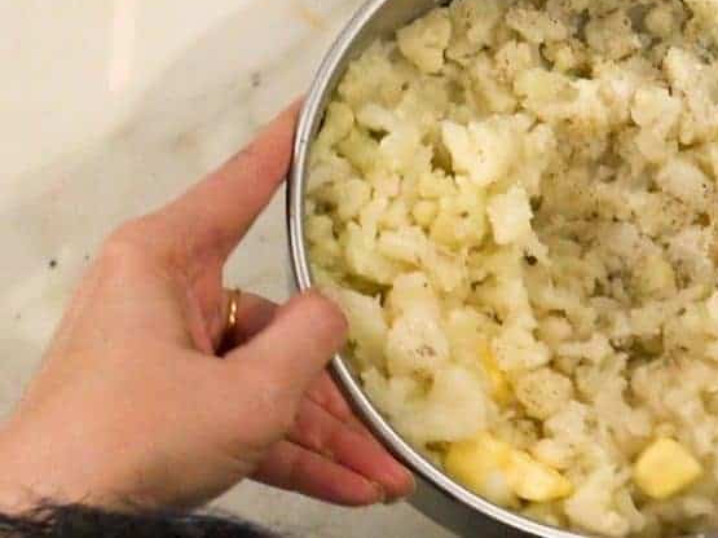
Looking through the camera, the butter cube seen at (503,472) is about 57 centimeters away.
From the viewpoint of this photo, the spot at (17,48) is 65 centimeters away.
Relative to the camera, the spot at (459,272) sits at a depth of 59 centimeters.
